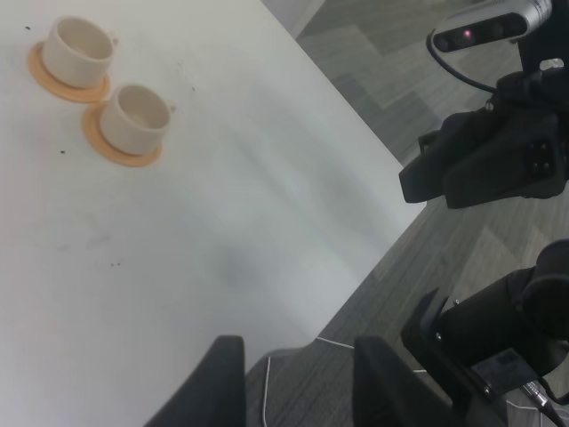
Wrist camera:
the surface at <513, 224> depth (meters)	2.277
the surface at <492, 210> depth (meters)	2.239
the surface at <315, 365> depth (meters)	1.255
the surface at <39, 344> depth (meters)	0.316
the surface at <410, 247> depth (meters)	1.783
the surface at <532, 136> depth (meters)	0.280
